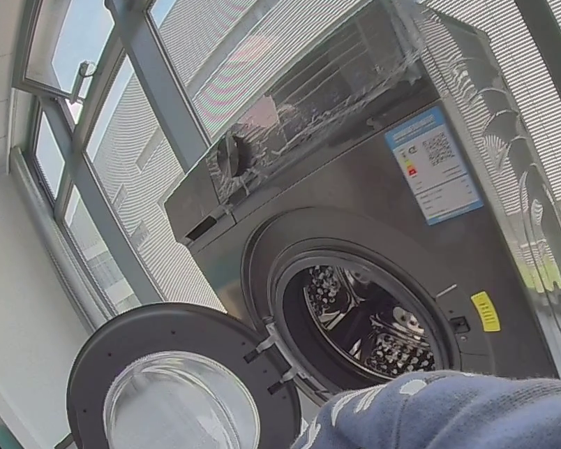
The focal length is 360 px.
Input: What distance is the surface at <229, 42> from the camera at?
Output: 1.583 m
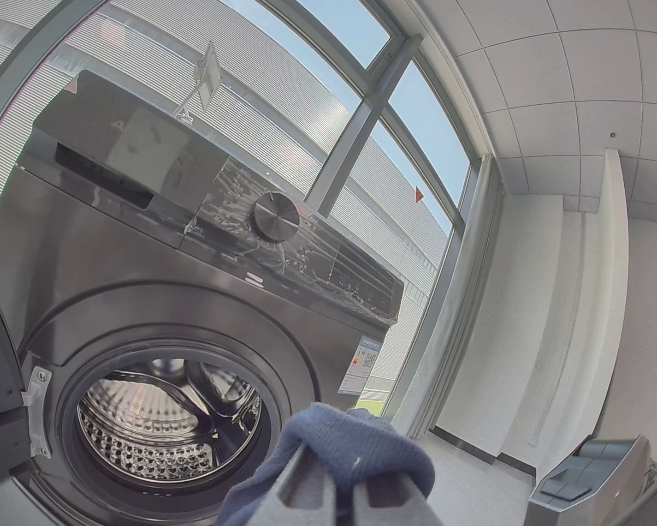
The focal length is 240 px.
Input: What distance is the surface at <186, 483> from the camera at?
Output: 0.281 m
